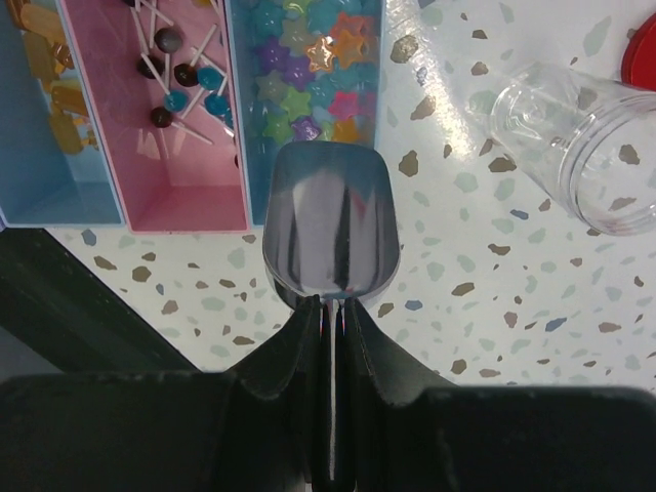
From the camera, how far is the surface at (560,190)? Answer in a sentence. The camera sees the surface at (560,190) at a depth of 19.2 centimeters.
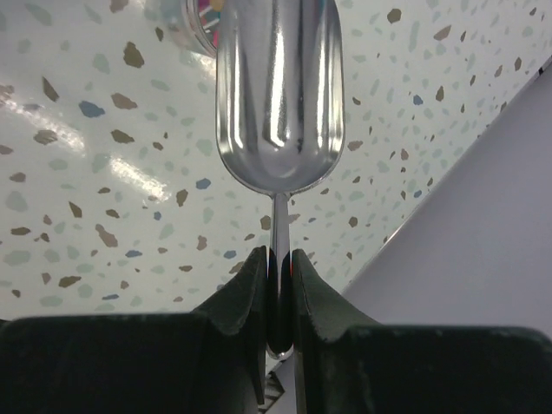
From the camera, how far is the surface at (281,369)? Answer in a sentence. The camera sees the surface at (281,369) at a depth of 59.0 centimeters.
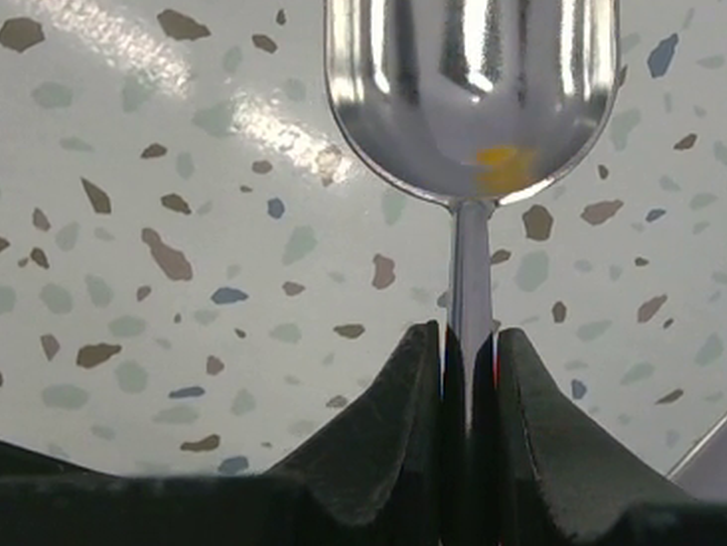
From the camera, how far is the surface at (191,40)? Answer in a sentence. The camera sees the surface at (191,40) at a depth of 31.5 centimeters.
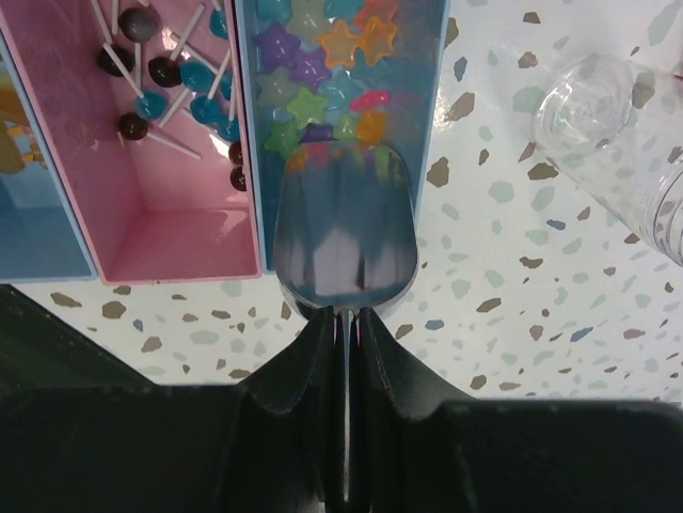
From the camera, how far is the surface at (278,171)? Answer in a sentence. The camera sees the surface at (278,171) at a depth of 23.6 centimeters.
